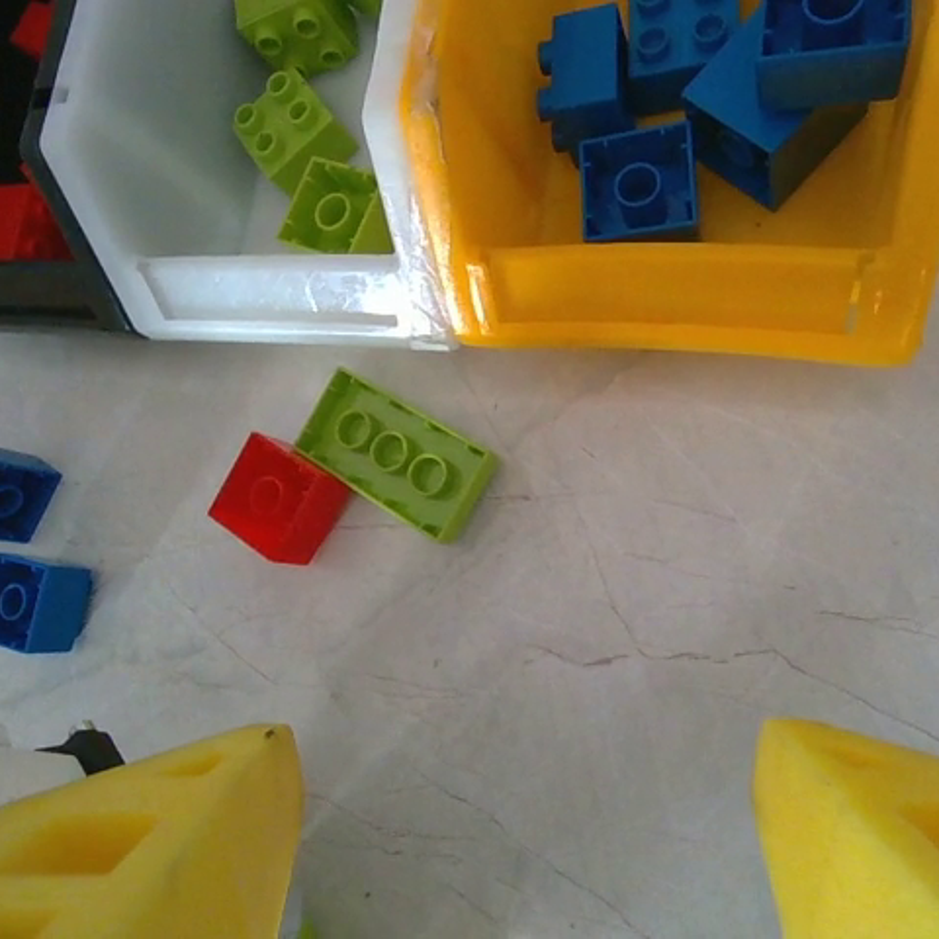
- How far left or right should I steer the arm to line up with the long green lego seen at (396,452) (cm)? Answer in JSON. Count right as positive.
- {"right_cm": -3.9}
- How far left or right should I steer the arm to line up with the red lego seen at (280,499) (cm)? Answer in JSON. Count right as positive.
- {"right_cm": -7.5}
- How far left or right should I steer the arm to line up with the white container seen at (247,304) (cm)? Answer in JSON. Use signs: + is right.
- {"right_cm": -8.5}
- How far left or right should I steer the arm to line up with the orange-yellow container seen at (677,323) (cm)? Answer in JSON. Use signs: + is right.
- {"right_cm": 4.0}
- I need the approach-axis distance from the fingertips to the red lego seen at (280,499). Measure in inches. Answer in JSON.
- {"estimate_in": 5.7}
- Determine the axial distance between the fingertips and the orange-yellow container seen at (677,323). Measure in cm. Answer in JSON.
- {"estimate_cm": 12.3}
